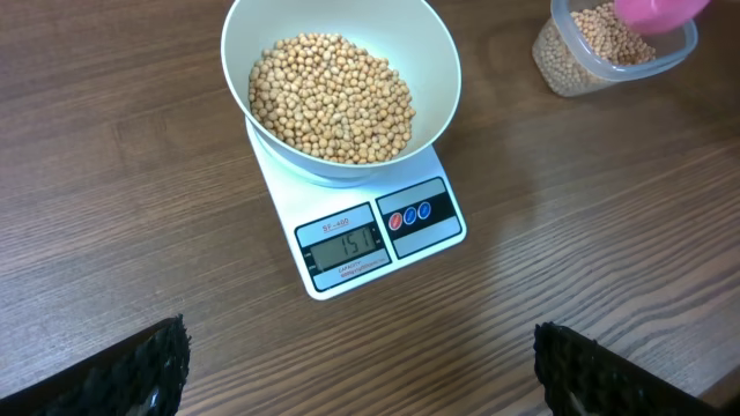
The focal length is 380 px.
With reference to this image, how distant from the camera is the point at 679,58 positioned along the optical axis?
38.6 cm

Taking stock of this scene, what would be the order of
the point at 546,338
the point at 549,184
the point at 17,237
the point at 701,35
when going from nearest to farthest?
the point at 546,338
the point at 17,237
the point at 549,184
the point at 701,35

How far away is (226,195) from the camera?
1.037ft

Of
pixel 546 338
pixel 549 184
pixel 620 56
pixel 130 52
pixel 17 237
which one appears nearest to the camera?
pixel 546 338

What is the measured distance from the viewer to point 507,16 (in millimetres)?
446

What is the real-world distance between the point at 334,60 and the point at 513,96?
0.697 feet

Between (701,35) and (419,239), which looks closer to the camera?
(419,239)

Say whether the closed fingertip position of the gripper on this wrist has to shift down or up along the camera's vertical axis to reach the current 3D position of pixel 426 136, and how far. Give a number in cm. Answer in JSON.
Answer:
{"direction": "up", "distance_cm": 8.7}

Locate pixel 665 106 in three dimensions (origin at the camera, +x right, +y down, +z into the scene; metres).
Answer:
(0.367, -0.128, 0.464)

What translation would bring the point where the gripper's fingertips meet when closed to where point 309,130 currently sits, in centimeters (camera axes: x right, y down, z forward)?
(-4.6, -9.3, 18.6)

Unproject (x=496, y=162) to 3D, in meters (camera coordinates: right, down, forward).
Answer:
(0.128, -0.048, 0.385)

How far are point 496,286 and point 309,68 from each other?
0.832 ft

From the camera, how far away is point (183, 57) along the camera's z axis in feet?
1.125

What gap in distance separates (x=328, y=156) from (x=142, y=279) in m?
0.171

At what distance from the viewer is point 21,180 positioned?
0.286 meters

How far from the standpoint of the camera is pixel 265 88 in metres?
0.285

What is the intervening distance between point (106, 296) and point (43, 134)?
5.65 inches

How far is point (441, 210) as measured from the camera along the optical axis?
336 millimetres

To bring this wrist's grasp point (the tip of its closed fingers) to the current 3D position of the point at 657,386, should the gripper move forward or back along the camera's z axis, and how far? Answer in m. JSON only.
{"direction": "back", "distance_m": 0.032}

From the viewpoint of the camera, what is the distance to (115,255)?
0.936ft

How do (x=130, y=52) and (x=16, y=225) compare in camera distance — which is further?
(x=130, y=52)

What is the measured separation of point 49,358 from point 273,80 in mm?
254

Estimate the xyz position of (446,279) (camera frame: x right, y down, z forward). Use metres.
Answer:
(0.068, 0.063, 0.339)

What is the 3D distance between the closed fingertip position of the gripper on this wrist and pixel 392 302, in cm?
23.3

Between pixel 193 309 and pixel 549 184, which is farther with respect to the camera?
pixel 549 184

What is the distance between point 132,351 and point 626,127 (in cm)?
51.9

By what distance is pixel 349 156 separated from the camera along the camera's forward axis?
0.931 ft
